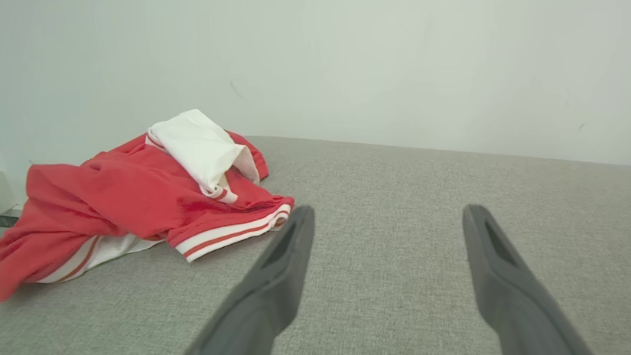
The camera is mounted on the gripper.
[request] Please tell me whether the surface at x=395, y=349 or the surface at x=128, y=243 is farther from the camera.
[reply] the surface at x=128, y=243
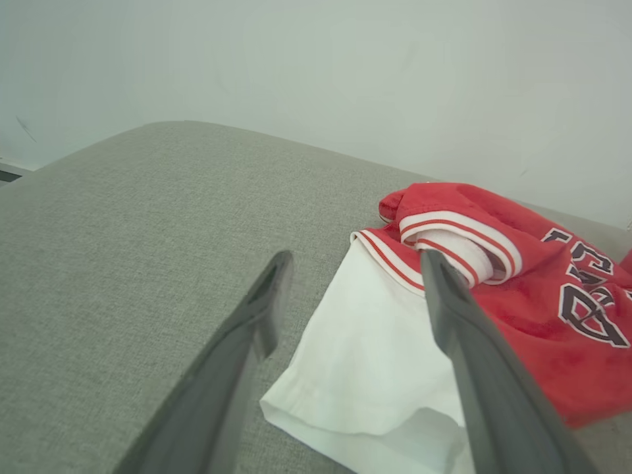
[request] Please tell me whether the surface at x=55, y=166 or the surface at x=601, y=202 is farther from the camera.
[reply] the surface at x=601, y=202
